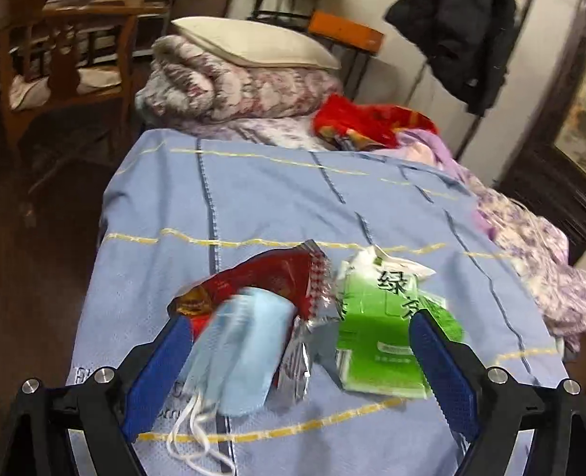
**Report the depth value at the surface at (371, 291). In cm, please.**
17.4 centimeters

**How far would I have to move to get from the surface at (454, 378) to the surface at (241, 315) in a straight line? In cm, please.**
10.9 centimeters

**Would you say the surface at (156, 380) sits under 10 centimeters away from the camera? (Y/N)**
Y

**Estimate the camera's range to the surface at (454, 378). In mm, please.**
70 millimeters

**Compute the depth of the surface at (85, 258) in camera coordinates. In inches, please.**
28.8 inches

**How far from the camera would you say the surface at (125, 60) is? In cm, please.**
64.0 centimeters

